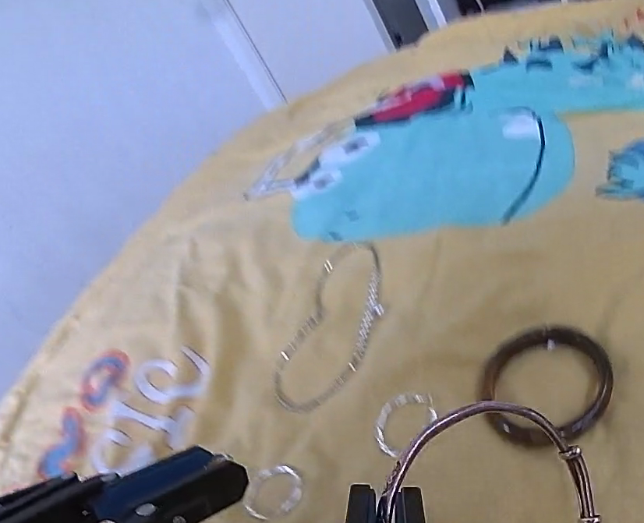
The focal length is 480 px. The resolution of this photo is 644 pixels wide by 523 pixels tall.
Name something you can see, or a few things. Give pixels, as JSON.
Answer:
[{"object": "thin wire bangle", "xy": [510, 509]}]

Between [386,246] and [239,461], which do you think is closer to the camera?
[239,461]

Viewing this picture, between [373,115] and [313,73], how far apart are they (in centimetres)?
151.5

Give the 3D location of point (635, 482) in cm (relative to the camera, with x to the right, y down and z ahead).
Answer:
(13.9, 9.1, 16.3)

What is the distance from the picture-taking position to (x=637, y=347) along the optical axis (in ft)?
0.71

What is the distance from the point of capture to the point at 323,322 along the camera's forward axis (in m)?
0.37

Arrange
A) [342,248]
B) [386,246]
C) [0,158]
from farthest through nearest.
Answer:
[0,158], [342,248], [386,246]

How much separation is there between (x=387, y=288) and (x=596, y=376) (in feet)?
0.57

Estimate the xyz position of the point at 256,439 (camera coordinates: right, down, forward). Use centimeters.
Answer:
(-4.7, 11.9, 31.0)

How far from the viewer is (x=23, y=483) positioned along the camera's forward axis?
43.2cm

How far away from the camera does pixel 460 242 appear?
1.185 feet

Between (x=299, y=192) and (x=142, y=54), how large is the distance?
1.70m

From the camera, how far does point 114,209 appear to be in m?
1.73

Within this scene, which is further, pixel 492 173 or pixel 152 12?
pixel 152 12

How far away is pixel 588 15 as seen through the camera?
2.508 ft

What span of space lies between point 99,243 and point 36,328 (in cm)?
39.3

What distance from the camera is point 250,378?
0.36m

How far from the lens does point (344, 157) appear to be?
0.64 meters
